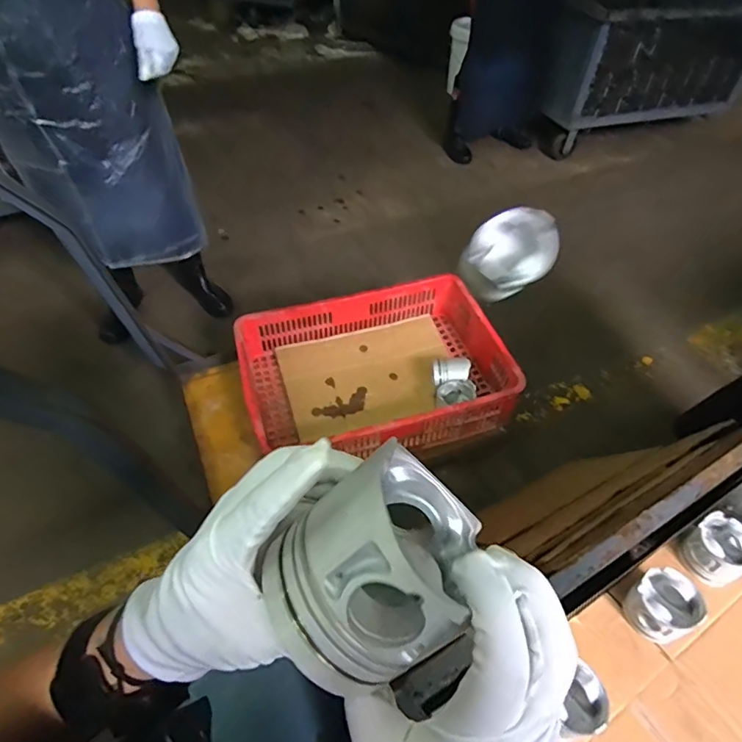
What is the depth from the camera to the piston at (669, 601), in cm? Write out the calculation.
Edges: (639, 579), (692, 631)
True size parallel to the image plane ≈ 11.7 cm
Size in pixels = √((692 − 639)² + (631 − 579)²) = 74 px
Focal length ≈ 500 px
Distance from the camera = focal length × true size / size in pixels = 500 × 11.7 / 74 = 79.1 cm
